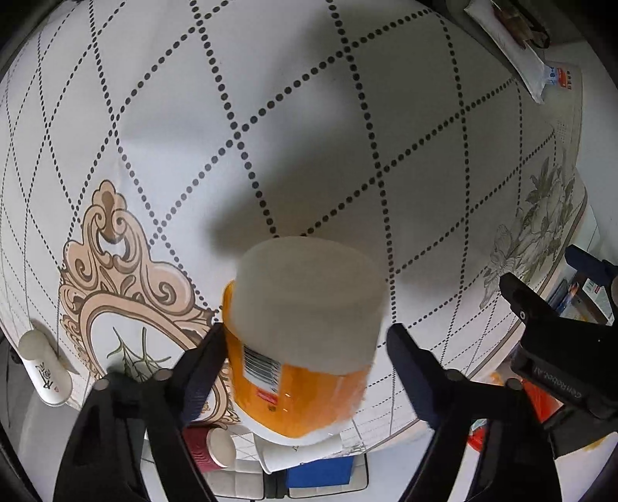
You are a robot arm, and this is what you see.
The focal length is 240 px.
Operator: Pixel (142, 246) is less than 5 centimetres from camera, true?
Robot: no
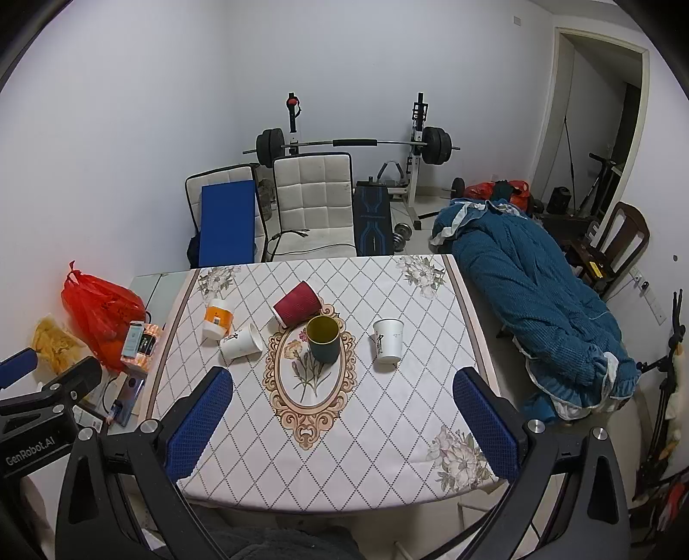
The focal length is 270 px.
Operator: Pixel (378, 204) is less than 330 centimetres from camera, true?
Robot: yes
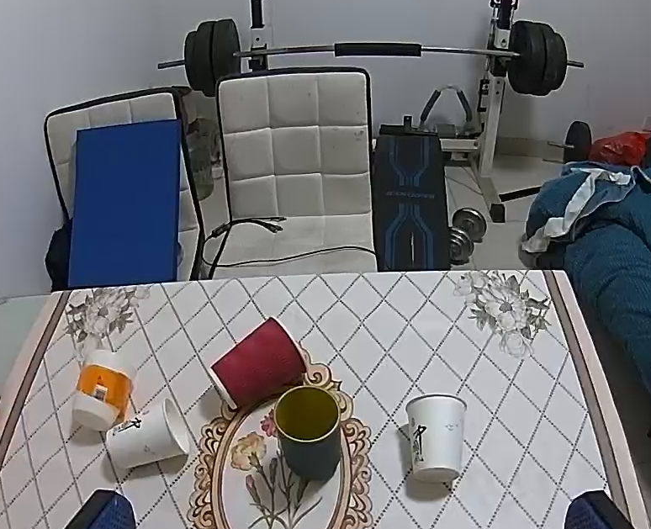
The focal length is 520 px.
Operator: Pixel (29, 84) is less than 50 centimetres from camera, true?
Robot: no
